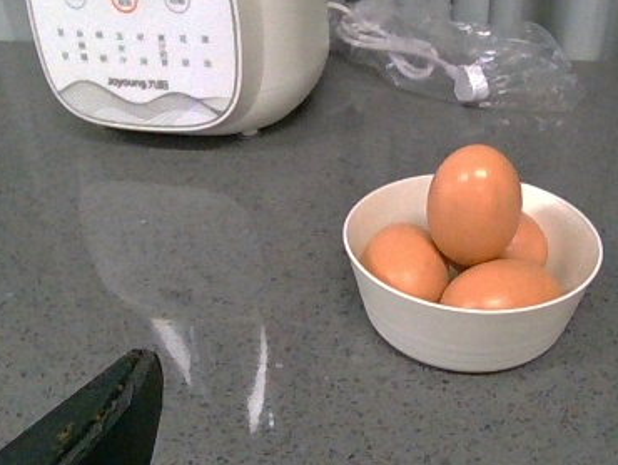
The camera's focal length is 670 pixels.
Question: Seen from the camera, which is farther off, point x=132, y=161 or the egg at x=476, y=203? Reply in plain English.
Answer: Point x=132, y=161 is more distant.

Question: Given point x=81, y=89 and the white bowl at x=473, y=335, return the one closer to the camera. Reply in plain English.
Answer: The white bowl at x=473, y=335, I think.

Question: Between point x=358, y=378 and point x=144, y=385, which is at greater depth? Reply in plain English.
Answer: I think point x=358, y=378.

